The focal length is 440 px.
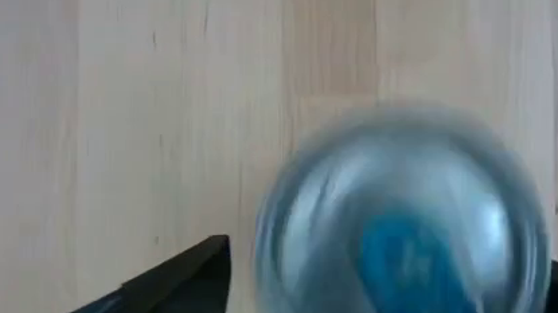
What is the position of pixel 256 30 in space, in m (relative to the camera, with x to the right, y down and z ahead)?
(-0.011, -0.061, 0.214)

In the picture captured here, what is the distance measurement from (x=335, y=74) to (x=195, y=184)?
86 mm

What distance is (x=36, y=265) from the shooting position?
200 mm

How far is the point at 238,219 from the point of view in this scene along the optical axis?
0.207 m

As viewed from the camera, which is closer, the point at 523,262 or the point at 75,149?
the point at 523,262

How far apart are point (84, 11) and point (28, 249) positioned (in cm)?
11.2

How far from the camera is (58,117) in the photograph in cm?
20.5

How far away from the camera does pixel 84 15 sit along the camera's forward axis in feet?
0.688

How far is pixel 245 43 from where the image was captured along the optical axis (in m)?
0.214

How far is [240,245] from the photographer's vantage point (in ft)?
0.676

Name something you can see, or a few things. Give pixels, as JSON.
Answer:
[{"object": "blue-marked soda can", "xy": [402, 265]}]

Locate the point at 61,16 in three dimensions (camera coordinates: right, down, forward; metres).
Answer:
(-0.100, -0.064, 0.209)

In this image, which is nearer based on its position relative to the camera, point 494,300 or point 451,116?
point 494,300

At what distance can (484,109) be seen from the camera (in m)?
0.219

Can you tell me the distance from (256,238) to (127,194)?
0.207 feet

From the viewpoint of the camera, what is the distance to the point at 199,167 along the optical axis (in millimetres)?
208

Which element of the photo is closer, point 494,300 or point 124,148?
point 494,300

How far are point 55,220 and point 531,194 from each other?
23.3 centimetres
